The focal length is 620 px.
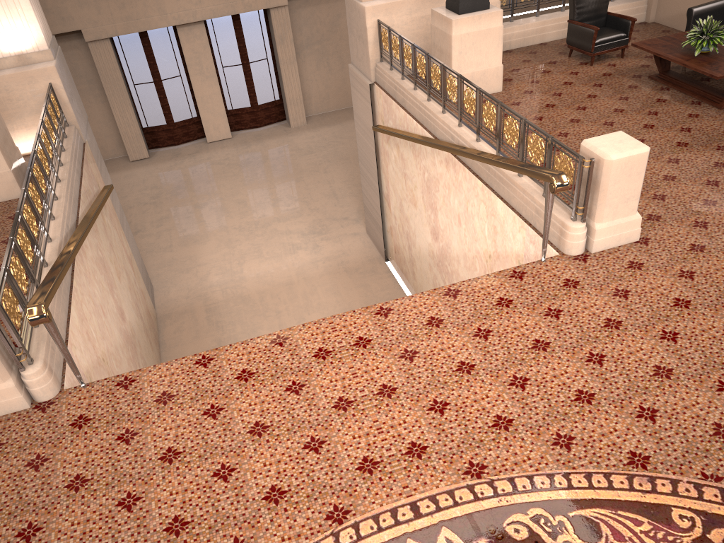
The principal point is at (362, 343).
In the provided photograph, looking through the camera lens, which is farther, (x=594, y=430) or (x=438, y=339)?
(x=438, y=339)

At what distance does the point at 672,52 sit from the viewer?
284 inches

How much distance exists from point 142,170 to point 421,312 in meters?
12.0

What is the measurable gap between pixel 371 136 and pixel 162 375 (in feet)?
20.1

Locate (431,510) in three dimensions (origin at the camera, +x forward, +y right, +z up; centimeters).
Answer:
(342, 38, -92)

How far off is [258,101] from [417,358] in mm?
13002

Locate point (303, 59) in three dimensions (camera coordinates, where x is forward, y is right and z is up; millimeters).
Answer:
(15327, -1435, 6987)

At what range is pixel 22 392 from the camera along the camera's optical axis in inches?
170

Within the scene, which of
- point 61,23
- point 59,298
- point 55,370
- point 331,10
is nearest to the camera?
point 55,370

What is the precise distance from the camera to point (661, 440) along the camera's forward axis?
3616 mm

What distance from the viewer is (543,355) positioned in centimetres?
424

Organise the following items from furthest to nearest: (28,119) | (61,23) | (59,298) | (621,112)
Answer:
1. (61,23)
2. (28,119)
3. (621,112)
4. (59,298)

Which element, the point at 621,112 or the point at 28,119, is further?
the point at 28,119

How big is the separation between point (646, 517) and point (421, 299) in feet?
7.48

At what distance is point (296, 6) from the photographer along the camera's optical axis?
574 inches

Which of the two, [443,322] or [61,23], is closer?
[443,322]

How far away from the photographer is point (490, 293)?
483 centimetres

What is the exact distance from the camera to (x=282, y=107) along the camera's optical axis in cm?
1582

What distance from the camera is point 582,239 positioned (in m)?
5.02

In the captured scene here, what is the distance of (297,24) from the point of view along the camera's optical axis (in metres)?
14.8

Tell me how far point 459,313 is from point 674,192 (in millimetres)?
2618

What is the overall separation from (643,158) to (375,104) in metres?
5.12

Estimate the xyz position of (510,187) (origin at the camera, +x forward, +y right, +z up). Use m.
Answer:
(5.73, 1.37, 1.43)
